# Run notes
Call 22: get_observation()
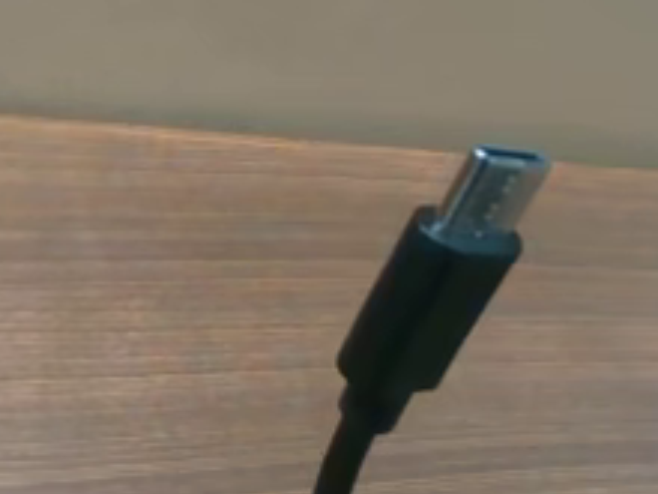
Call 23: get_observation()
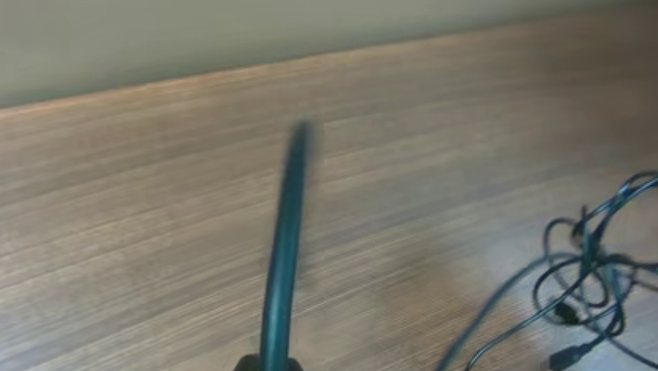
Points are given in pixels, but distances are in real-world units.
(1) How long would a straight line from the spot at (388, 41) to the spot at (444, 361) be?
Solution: 40.4 cm
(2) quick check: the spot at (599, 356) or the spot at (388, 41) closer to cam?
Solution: The spot at (599, 356)
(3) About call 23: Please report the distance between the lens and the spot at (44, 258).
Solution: 39.6 cm
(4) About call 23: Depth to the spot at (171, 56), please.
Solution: 52.2 cm
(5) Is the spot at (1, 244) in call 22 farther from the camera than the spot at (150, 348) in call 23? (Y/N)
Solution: Y
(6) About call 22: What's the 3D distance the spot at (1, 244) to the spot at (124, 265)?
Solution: 6.5 cm
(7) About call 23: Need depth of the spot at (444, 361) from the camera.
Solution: 45.1 cm
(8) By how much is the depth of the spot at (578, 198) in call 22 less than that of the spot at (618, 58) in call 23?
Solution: 12.9 cm
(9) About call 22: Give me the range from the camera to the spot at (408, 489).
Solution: 48.1 cm
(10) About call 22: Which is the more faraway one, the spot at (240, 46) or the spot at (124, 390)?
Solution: The spot at (240, 46)
